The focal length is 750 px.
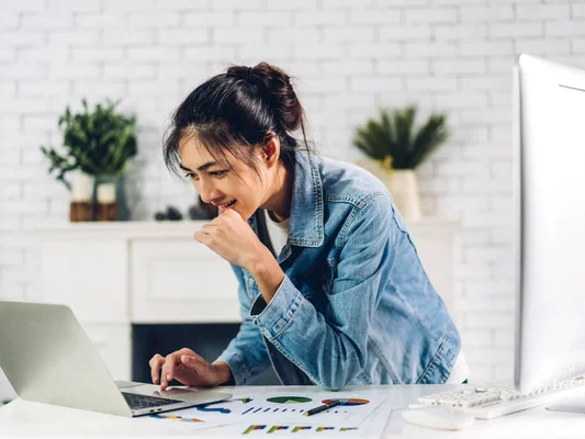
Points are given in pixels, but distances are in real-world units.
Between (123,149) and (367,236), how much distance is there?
91.3 inches

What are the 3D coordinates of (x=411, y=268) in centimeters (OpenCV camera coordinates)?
(25, 10, 159)

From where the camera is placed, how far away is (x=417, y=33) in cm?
365

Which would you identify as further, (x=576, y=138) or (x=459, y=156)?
(x=459, y=156)

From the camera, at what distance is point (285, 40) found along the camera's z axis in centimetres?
367

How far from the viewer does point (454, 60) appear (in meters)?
3.65

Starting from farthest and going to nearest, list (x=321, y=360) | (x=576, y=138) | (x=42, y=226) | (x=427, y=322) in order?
1. (x=42, y=226)
2. (x=427, y=322)
3. (x=321, y=360)
4. (x=576, y=138)

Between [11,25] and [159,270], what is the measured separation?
1.46 m

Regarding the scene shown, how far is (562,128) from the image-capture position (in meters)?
0.99

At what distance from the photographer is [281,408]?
1.18 m

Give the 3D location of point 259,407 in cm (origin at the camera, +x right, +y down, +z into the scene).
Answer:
(-5, 30, 120)

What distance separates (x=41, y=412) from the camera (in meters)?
1.20

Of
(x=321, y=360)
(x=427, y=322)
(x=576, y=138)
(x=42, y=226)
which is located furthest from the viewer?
(x=42, y=226)

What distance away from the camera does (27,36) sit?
370 cm

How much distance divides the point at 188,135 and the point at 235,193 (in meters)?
0.15

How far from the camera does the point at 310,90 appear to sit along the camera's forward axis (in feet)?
12.0

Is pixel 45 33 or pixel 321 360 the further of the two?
pixel 45 33

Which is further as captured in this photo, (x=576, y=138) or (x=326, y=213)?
(x=326, y=213)

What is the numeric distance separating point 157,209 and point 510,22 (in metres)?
1.93

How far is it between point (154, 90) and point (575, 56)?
80.2 inches

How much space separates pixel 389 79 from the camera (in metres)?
3.65

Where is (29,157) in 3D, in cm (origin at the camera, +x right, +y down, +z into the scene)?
(-130, -31, 371)

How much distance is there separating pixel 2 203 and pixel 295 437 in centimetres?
311
